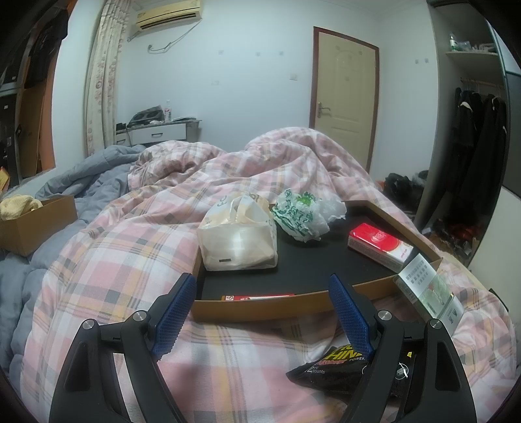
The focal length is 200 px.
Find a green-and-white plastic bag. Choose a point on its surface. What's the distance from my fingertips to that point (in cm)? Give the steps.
Where the fingertips would meet: at (261, 272), depth ≈ 13.1 cm
Green-and-white plastic bag: at (304, 216), depth ≈ 26.9 cm
Ahead = object depth - fingertip depth = 26.9 - 13.1 = 13.8 cm
Right of the fingertips ≈ 5.9 cm
Down from the fingertips ≈ -4.0 cm
Straight-line distance = √(ahead² + right² + down²) = √(13.8² + 5.9² + (-4.0)²) = 15.5 cm
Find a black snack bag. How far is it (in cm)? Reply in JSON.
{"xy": [335, 375], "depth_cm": 10.2}
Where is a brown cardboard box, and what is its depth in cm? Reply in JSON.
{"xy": [250, 310], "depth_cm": 15.5}
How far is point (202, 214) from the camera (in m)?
0.312
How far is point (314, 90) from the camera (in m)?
1.677
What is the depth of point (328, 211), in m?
0.278
